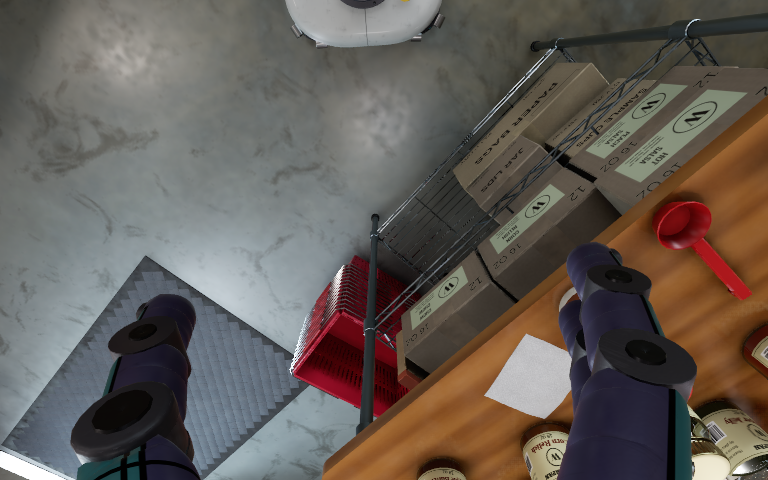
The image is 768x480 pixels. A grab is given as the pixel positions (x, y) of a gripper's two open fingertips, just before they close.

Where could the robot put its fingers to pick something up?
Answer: [[686, 263], [714, 236]]

